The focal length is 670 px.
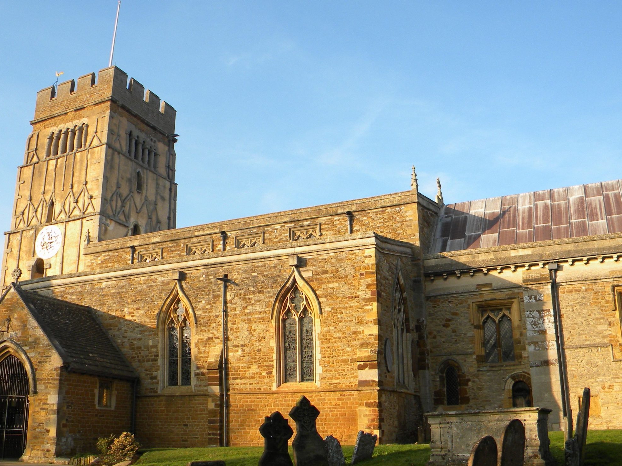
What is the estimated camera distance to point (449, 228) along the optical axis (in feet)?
87.9

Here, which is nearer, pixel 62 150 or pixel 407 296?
pixel 407 296

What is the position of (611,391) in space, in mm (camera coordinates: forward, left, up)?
(20410, -9162, -4851)

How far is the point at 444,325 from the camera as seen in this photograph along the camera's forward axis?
23.0 meters

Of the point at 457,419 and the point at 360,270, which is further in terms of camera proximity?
the point at 360,270

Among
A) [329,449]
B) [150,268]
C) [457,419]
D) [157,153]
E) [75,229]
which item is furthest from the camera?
[157,153]

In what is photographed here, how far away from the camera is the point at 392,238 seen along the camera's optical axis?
25.0m

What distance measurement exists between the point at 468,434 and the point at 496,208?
17946 mm

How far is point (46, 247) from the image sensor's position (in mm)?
40239

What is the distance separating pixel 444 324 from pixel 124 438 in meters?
11.1

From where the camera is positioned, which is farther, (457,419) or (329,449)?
(329,449)

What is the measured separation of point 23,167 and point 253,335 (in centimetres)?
2895

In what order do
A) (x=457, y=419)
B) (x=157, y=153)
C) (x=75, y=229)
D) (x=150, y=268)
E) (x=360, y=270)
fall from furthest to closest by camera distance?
(x=157, y=153) → (x=75, y=229) → (x=150, y=268) → (x=360, y=270) → (x=457, y=419)

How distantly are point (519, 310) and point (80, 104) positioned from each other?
108ft

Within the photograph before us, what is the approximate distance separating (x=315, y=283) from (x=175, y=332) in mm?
5706

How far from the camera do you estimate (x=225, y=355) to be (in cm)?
2174

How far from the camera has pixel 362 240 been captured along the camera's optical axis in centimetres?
2063

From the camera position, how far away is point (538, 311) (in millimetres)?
21866

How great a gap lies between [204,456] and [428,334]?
30.0 feet

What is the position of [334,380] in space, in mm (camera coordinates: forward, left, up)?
(19945, -711, -4428)

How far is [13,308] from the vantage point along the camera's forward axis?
70.3ft

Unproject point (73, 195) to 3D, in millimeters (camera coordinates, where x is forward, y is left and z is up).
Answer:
(40979, 14586, 2275)

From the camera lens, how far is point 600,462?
1101 centimetres
